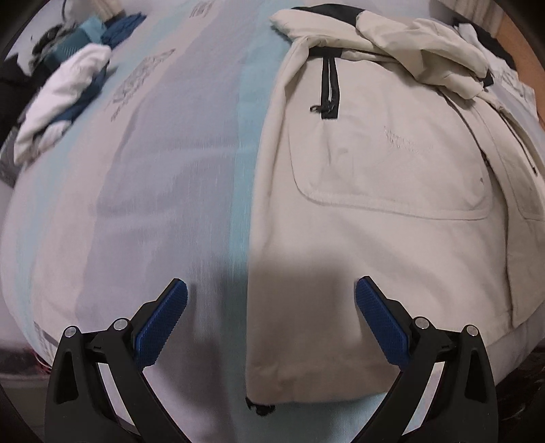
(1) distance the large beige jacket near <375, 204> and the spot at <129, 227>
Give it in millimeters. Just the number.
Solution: 186
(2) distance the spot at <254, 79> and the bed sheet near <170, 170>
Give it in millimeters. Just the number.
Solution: 136
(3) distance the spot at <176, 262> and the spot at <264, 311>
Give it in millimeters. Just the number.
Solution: 67
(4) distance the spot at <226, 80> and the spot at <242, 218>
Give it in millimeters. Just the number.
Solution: 172
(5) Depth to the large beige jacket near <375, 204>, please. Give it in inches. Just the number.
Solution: 5.2
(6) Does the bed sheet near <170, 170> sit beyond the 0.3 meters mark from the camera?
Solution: No.
